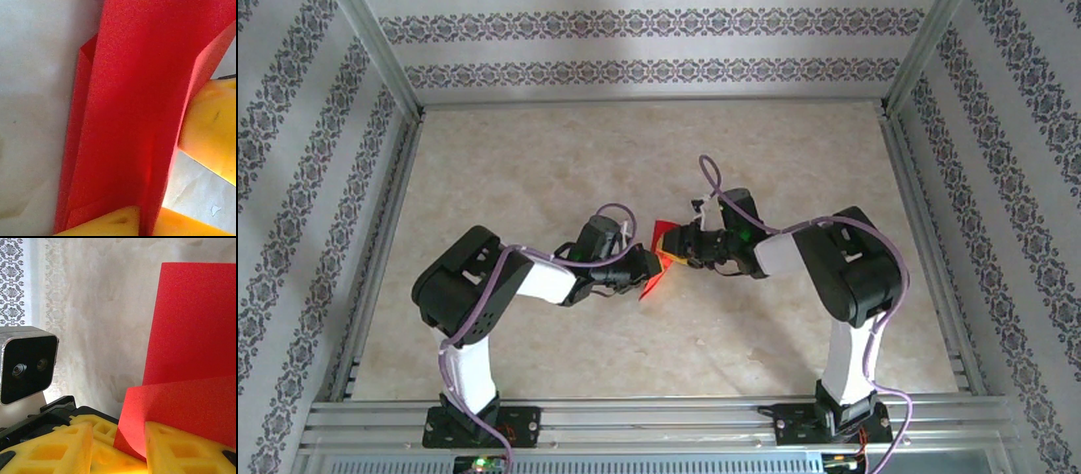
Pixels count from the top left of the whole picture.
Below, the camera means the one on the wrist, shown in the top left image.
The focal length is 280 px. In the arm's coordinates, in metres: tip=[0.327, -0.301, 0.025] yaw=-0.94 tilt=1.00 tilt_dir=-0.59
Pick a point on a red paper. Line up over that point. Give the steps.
Red paper: at (147, 73)
Where the gripper would land: (121, 211)
Offset right in the picture ≈ 0.002 m
Offset up in the picture ≈ 0.050 m
Picture right, in the arm's axes = (cos(yaw), sin(yaw)) = (cos(-0.94), sin(-0.94)) = (0.590, -0.808)
Picture up, in the arm's axes = (-sin(yaw), cos(yaw)) = (0.808, 0.590)
Move = offset right * picture right + offset up * picture up = 0.002 * (0.590, -0.808) + 0.050 * (0.808, 0.590) = (0.042, 0.028) m
New position = tip + move = (0.327, -0.301) + (0.042, 0.028) = (0.369, -0.273) m
Length of the move = sqrt(0.042^2 + 0.028^2) = 0.050 m
Lined up already (within 0.02 m)? 0.050 >= 0.02, so no
